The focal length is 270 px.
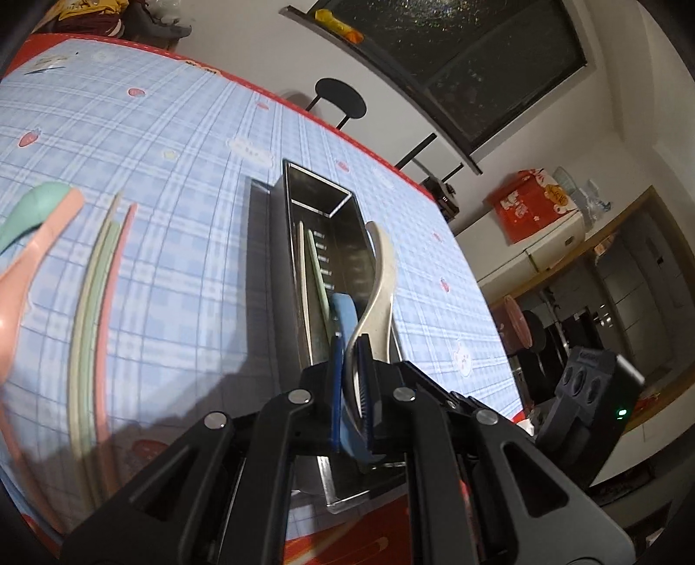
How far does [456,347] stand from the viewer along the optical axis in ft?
1.19

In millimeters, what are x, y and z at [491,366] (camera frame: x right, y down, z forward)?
(264, 160, 420)

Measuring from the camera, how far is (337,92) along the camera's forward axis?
90.3cm

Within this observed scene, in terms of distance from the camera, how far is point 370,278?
244mm

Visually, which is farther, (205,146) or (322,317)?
(205,146)

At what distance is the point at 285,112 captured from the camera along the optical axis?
1.351 ft

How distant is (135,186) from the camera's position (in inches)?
6.11

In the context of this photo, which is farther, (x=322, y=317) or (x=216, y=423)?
(x=322, y=317)

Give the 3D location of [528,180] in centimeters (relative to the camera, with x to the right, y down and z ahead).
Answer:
(132.5, -72.1, 152.9)

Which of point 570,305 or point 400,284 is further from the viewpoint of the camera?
point 570,305

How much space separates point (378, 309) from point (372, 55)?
1362 mm

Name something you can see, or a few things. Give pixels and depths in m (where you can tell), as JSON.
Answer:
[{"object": "tray", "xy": [343, 244], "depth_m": 0.284}, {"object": "mint green spoon", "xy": [35, 209]}, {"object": "cream spoon", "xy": [380, 283], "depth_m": 0.142}, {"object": "pink spoon", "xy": [31, 270]}, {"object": "blue spoon", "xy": [345, 313], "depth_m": 0.209}]

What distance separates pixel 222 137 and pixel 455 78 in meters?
1.54

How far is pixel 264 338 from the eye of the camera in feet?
0.58

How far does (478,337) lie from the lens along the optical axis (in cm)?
43.8

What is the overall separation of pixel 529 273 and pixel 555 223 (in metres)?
0.47

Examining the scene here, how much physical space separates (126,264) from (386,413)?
0.17 m

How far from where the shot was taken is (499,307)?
99.4 cm
